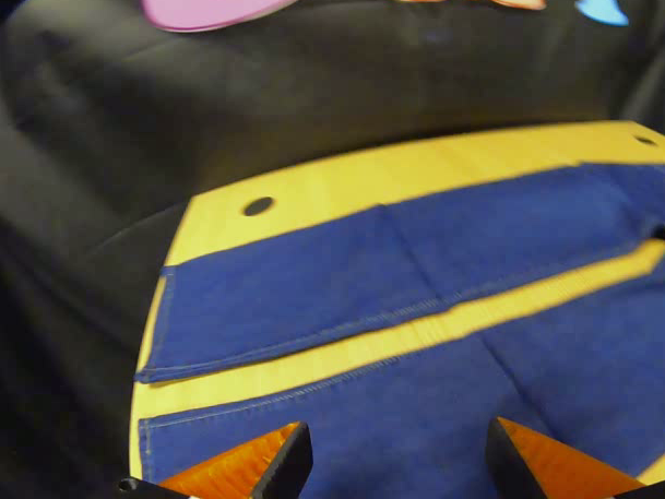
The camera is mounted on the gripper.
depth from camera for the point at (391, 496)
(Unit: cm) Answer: 14.8 centimeters
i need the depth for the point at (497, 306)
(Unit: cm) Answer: 25.0 centimeters
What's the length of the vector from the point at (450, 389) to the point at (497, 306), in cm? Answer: 9.2 centimeters
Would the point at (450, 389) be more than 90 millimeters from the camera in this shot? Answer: yes
